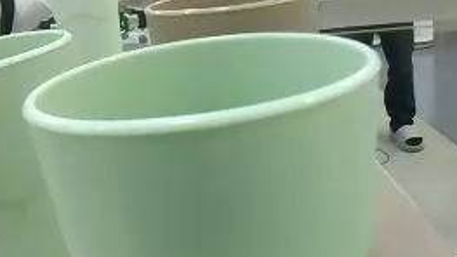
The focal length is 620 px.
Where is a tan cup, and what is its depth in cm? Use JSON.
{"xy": [273, 9], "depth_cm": 26.7}
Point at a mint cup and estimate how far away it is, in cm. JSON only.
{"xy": [207, 165], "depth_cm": 11.8}
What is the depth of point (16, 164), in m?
0.230
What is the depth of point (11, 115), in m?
0.221
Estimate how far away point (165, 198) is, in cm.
12.3
